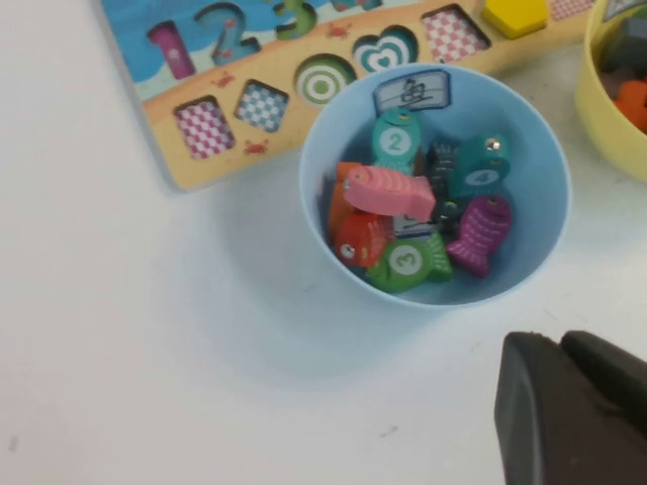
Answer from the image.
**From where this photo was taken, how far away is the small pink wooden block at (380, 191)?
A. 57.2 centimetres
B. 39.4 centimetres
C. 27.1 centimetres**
C.

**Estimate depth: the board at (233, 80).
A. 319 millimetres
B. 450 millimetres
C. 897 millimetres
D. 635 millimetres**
A.

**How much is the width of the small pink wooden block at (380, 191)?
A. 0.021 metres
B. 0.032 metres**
A.

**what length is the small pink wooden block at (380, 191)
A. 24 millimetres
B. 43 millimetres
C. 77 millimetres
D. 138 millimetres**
B.

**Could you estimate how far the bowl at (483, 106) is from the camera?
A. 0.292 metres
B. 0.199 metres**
A.

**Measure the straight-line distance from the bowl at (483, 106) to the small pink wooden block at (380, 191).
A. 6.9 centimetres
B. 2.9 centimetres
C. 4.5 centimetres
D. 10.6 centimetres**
A.

